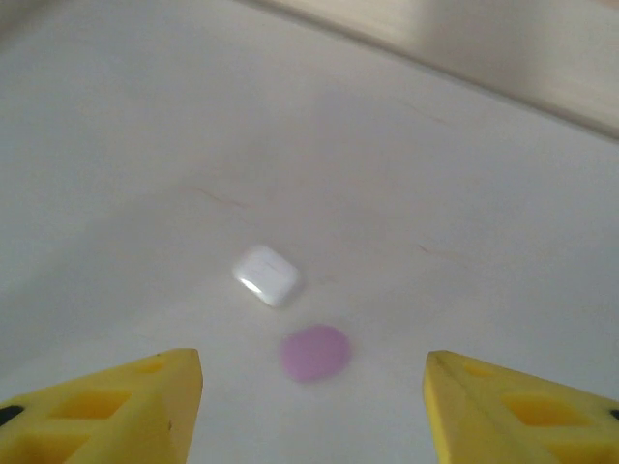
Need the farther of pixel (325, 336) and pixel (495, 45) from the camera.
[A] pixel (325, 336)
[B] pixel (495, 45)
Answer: [B]
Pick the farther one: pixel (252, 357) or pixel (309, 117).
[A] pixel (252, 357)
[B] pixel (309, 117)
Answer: [B]
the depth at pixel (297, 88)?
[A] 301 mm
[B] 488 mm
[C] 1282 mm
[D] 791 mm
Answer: [B]
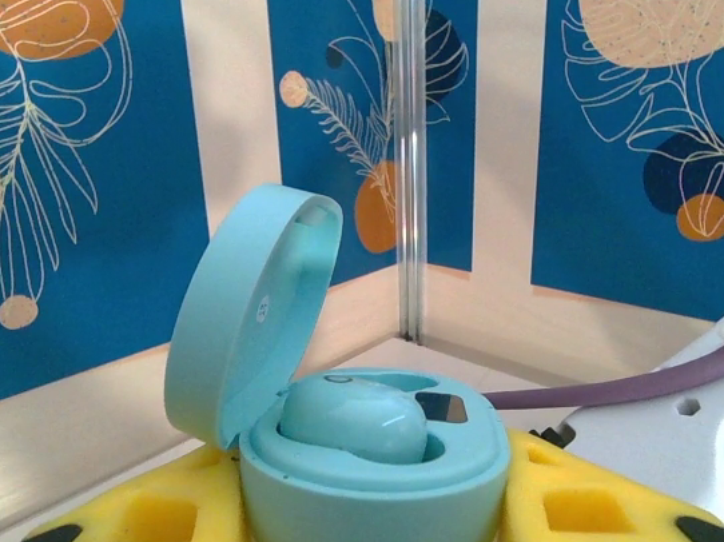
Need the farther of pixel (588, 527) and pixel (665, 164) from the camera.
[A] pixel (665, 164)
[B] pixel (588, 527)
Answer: [A]
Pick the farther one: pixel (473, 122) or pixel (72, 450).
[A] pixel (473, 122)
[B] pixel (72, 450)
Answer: [A]
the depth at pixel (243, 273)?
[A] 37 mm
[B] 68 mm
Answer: [B]
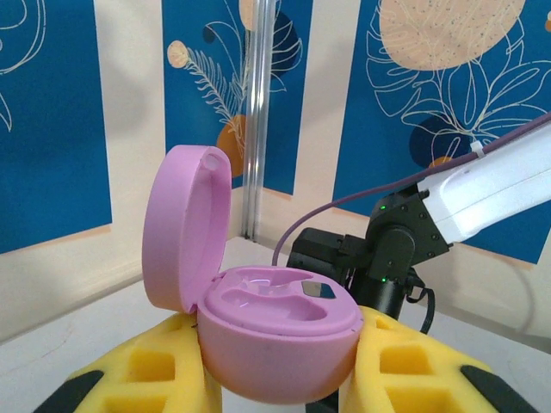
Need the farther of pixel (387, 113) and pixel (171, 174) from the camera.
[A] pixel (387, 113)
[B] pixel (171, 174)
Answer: [A]
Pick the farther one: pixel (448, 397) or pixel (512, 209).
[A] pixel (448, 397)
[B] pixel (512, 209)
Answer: [B]
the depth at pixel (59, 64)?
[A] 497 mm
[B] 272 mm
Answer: [A]
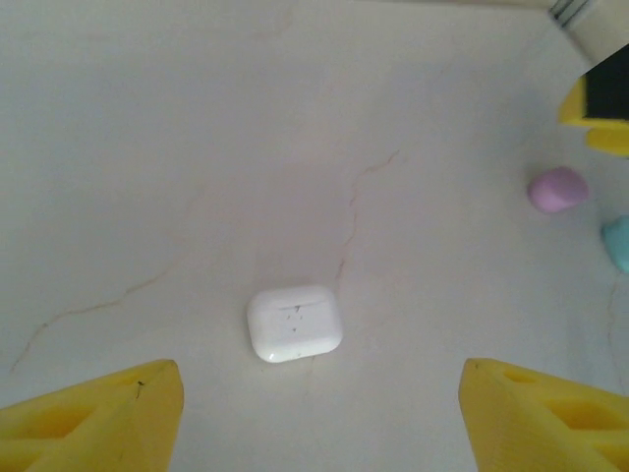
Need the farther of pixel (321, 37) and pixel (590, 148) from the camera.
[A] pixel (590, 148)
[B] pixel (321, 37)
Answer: [A]
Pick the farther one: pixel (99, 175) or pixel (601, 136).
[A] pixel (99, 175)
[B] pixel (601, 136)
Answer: [B]
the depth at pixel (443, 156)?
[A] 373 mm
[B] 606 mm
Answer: [A]
